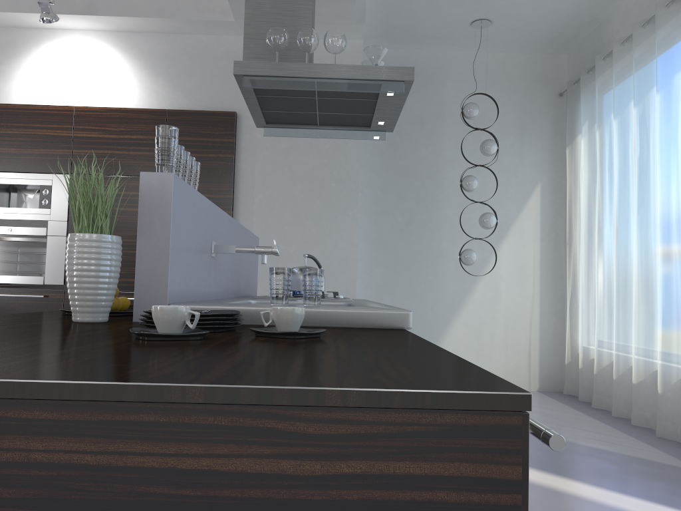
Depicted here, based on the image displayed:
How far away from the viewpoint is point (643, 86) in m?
4.52

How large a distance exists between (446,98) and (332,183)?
71.2 inches

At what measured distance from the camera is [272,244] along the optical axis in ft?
16.9

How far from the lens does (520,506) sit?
0.66 m

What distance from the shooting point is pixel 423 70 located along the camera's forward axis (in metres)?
6.16

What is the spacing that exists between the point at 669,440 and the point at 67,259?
13.4ft

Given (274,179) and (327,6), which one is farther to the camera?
(274,179)

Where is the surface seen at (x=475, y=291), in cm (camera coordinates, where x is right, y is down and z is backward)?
(138, 37, -604)

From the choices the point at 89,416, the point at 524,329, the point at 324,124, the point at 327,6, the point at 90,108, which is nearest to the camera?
the point at 89,416

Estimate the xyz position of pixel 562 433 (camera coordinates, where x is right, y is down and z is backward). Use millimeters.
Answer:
(1568, 1258, -4170)

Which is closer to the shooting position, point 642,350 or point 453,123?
point 642,350

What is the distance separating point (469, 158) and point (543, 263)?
132cm

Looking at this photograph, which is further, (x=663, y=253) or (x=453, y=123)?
(x=453, y=123)

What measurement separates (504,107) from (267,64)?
3857 millimetres

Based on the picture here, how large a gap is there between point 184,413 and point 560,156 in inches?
241

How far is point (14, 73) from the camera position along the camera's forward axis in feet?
17.1

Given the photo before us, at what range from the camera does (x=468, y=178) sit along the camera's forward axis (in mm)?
5373

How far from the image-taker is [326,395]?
25.8 inches

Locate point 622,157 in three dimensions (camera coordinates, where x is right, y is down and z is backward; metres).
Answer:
(2.30, -0.80, -4.80)

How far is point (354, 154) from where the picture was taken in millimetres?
5223

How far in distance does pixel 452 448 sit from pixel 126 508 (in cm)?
37

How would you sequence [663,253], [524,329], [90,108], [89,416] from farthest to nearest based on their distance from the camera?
[524,329] > [90,108] > [663,253] > [89,416]

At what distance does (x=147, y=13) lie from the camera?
495 cm
